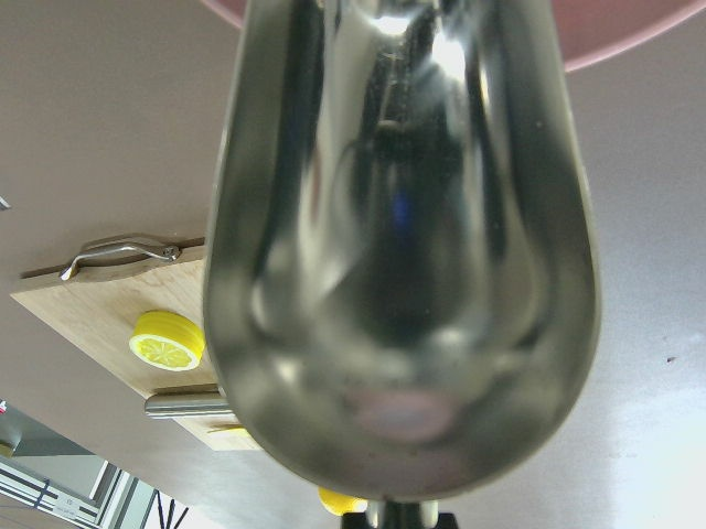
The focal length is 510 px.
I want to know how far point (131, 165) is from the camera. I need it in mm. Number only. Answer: 329
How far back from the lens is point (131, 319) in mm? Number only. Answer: 436
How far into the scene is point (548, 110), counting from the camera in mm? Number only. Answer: 131
